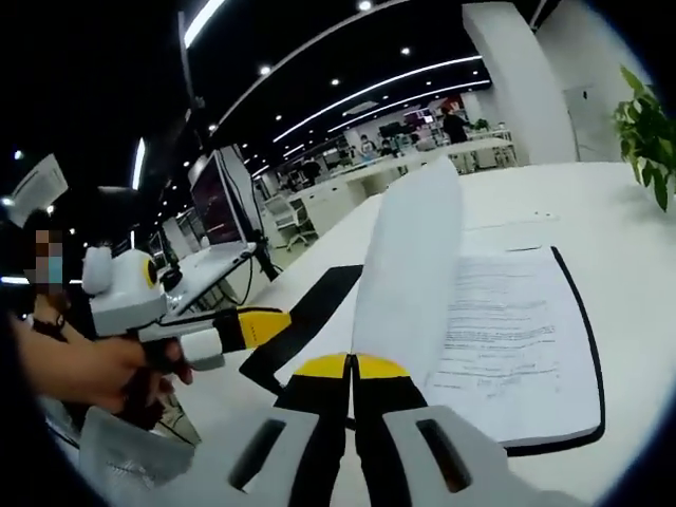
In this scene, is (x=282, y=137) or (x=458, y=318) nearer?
(x=458, y=318)

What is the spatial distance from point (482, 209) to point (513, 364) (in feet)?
1.510

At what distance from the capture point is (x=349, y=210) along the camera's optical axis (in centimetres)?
271.5

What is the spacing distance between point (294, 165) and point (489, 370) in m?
6.032

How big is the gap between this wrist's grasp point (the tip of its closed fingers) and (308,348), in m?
0.206

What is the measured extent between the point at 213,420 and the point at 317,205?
2812mm

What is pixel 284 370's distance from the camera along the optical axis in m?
0.281

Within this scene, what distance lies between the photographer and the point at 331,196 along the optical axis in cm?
271.3

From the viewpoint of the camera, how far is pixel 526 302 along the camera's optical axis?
0.664 feet

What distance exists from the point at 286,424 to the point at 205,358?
0.117m

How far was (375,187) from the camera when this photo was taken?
3343 millimetres

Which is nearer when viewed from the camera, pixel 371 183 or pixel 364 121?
pixel 371 183

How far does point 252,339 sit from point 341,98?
560.5 cm

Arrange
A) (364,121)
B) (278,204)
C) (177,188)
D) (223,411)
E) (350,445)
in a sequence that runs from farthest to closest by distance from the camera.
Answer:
(364,121) → (177,188) → (278,204) → (223,411) → (350,445)

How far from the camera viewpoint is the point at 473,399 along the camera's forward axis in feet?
0.475

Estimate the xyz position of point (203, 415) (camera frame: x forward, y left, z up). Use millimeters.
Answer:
(227, 223, -244)

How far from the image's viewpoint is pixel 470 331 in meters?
0.215

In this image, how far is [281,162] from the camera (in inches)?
209.29

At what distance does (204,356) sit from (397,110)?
7132 mm

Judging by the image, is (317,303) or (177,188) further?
(177,188)

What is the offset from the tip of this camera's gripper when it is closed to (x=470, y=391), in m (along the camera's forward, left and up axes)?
(0.028, -0.108, -0.059)

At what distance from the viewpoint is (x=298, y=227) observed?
11.245 ft

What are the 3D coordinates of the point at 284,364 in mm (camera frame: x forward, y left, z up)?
(291, 91, -155)

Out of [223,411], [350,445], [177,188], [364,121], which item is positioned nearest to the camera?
[350,445]

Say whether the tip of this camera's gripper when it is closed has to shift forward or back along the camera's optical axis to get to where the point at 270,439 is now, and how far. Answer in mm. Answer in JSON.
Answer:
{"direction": "back", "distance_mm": 80}

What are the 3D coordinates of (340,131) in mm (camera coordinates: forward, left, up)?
(5526, 183, 3559)

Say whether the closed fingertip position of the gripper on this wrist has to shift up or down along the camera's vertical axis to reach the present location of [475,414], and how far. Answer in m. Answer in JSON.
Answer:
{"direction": "down", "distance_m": 0.070}
